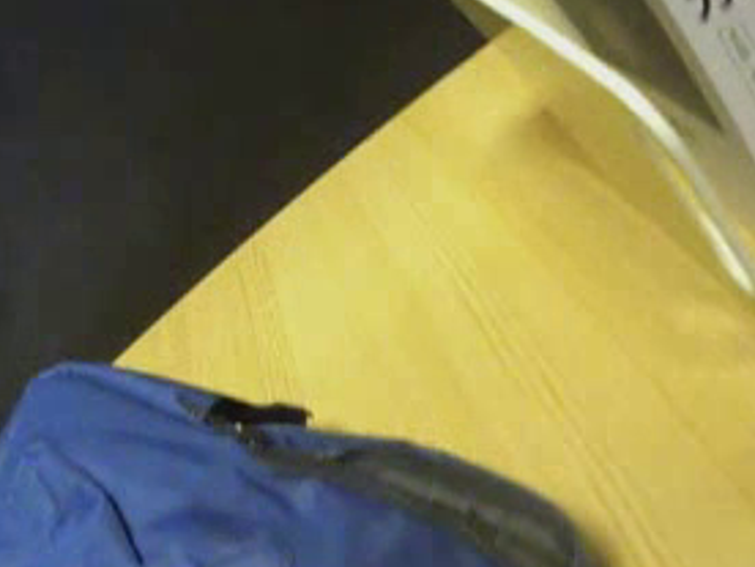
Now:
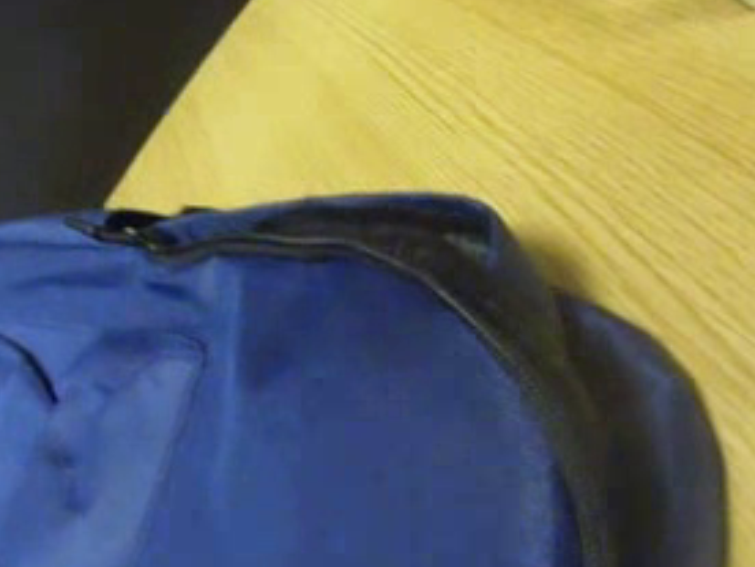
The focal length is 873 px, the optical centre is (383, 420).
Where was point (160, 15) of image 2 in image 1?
[261, 168]
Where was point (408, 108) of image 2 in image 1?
[483, 349]
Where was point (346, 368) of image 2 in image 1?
out of view
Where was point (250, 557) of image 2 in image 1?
out of view
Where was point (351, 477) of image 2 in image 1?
out of view
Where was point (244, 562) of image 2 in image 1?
out of view
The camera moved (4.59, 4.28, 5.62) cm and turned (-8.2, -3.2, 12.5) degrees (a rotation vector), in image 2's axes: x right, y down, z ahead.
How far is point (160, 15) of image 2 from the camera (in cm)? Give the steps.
Match in image 1: (261, 168)
Lens distortion: too large to triangulate
Estimated depth ≈ 53.9 cm
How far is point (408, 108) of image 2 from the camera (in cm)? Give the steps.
Match in image 1: (483, 349)
Lens distortion: too large to triangulate
Estimated depth ≈ 36.2 cm
